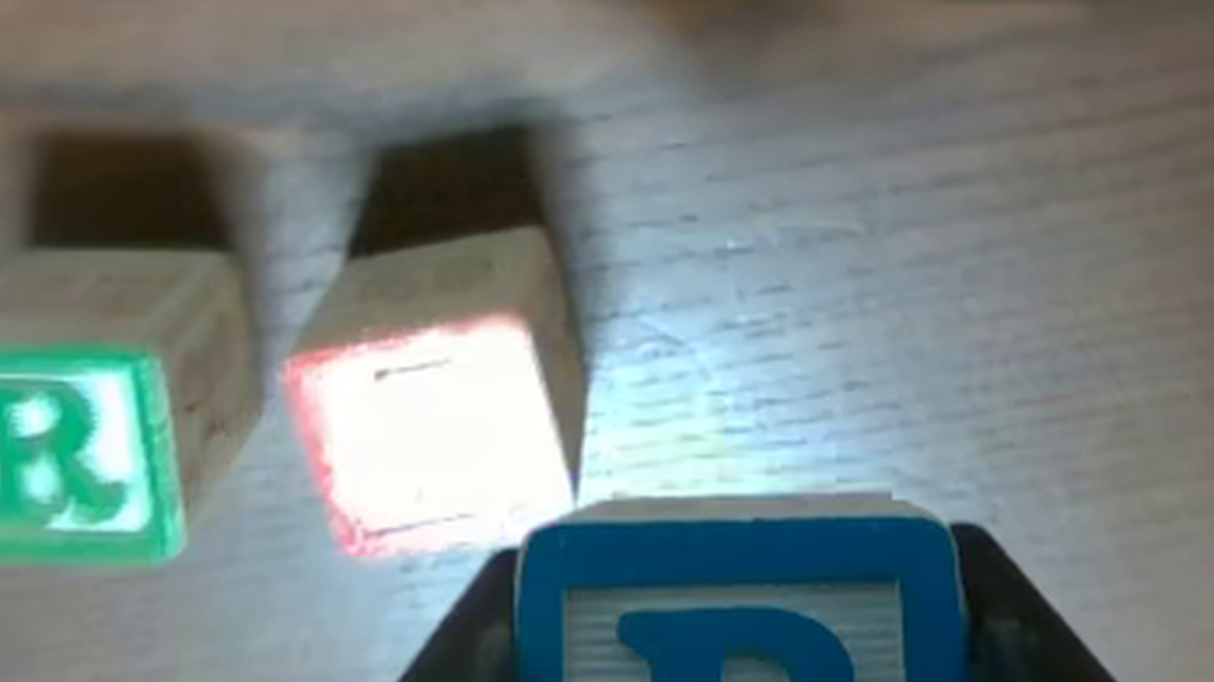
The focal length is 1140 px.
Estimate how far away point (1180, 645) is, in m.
0.19
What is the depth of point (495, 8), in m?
0.15
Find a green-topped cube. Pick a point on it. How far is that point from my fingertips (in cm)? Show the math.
Where the fingertips would meet: pixel (711, 646), depth: about 9.5 cm
Green-topped cube: pixel (82, 375), depth: about 13.2 cm
Forward = object depth - fingertip depth = 13.2 - 9.5 = 3.7 cm
Right of the fingertips: about -7.4 cm
Down from the fingertips: about -1.8 cm
Straight-line distance = sqrt(forward^2 + right^2 + down^2) = sqrt(3.7^2 + (-7.4)^2 + (-1.8)^2) = 8.5 cm
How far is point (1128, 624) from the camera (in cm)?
18.8
